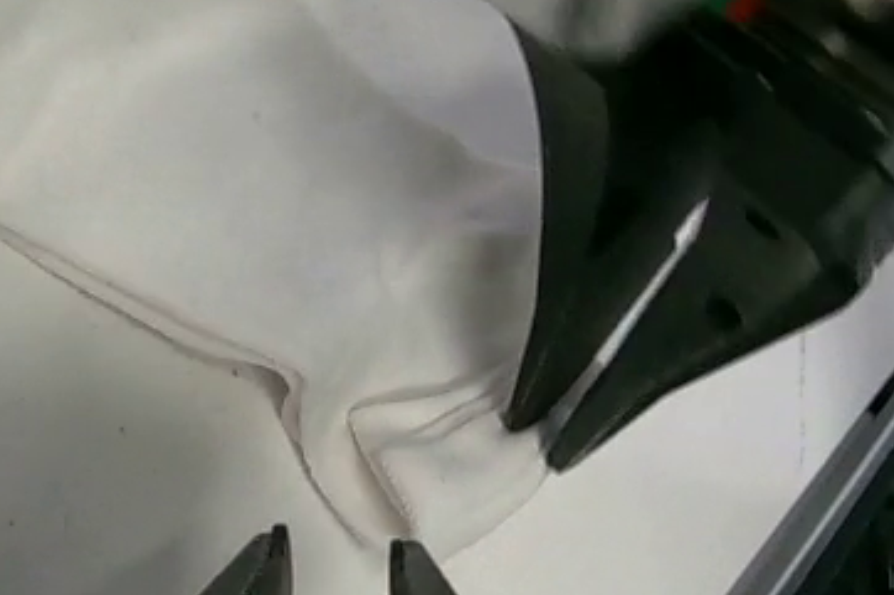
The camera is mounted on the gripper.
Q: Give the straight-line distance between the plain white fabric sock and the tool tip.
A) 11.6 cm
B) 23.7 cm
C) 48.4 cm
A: A) 11.6 cm
